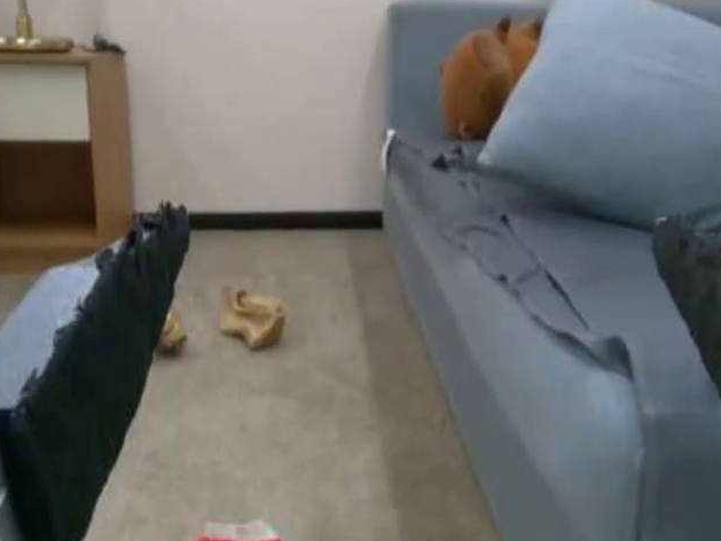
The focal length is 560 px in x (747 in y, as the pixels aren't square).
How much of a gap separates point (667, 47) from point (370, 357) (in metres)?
0.706

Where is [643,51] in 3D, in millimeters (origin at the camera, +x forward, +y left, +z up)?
(834, -438, 255)

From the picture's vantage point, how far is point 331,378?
112.0 cm

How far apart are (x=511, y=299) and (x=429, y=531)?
321mm

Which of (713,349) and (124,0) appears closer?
(713,349)

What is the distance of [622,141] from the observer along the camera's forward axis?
77.0 centimetres

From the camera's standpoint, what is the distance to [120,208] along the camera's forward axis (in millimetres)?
1676

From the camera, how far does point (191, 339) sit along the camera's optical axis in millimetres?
1233

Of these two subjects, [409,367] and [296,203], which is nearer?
[409,367]

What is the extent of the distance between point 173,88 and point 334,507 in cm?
128.6

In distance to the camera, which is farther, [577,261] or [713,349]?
[577,261]

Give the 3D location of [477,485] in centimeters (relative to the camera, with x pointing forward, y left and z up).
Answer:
(87.4, -18.2, -24.9)

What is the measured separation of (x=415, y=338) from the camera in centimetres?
127.5

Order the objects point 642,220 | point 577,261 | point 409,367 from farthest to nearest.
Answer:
point 409,367, point 642,220, point 577,261

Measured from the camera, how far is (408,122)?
169.0 centimetres

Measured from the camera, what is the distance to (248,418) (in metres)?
1.004

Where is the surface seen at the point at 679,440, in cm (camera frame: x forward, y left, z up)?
(40.9, -23.5, -9.4)

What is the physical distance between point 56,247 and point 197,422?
77.3cm

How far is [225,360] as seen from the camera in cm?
116.6

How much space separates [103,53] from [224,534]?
1.196 m

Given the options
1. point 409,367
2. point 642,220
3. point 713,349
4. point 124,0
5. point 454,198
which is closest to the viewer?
point 713,349

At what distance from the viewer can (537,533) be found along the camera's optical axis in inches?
23.40

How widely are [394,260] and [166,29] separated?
902mm
